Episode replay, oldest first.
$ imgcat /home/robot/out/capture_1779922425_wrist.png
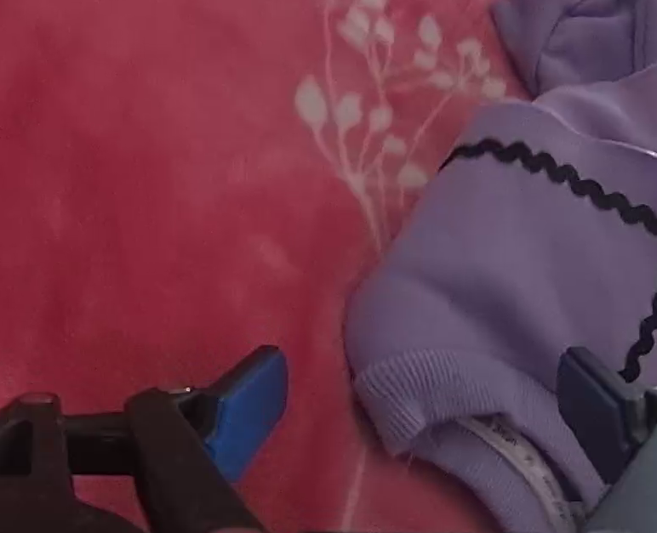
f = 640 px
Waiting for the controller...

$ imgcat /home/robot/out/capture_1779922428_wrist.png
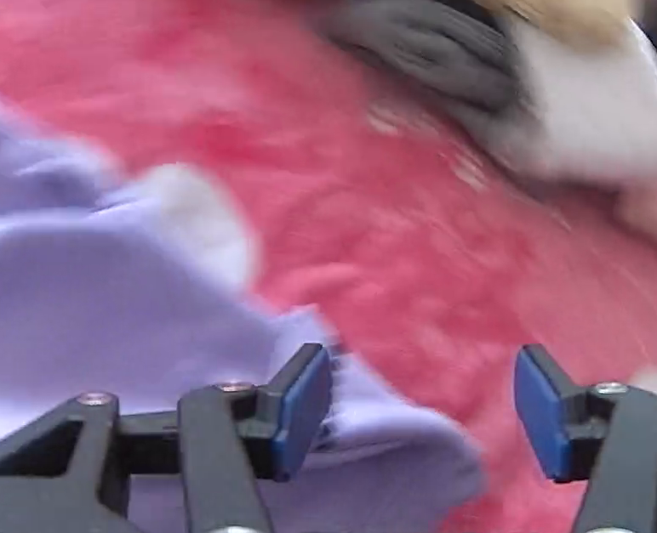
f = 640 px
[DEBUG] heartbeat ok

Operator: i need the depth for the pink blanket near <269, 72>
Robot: 442 millimetres
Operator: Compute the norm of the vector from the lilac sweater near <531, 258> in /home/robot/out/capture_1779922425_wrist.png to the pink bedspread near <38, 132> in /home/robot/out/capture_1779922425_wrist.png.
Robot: 152 millimetres
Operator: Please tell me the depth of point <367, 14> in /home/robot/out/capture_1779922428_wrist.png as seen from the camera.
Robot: 442 millimetres
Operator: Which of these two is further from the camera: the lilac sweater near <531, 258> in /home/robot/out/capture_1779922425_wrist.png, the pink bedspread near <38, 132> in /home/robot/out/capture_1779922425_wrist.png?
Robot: The lilac sweater
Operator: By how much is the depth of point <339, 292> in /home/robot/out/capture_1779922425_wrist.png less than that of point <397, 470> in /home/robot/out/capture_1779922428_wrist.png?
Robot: 71 millimetres
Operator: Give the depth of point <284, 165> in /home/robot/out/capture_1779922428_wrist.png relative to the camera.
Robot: 398 millimetres
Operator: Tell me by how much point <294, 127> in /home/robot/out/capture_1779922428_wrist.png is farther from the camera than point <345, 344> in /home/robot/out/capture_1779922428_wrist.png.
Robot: 79 millimetres
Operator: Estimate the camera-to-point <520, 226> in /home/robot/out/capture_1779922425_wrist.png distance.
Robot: 199 millimetres
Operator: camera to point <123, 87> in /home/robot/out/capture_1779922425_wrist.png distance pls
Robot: 177 millimetres
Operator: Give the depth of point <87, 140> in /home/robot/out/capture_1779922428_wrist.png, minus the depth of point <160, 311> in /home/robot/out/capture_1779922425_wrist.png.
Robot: 178 millimetres
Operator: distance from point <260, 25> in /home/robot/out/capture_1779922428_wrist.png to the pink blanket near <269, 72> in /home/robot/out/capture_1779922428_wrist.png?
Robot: 59 millimetres
